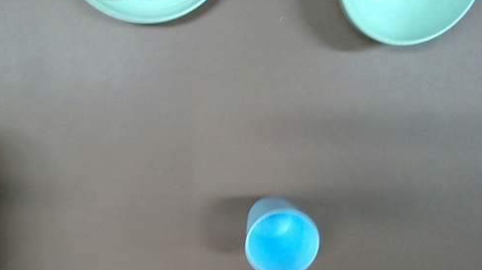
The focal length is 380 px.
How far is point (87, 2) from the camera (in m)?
0.430
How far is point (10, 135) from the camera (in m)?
0.472
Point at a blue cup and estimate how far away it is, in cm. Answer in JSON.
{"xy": [282, 241], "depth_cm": 46.4}
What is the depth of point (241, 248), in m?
0.495
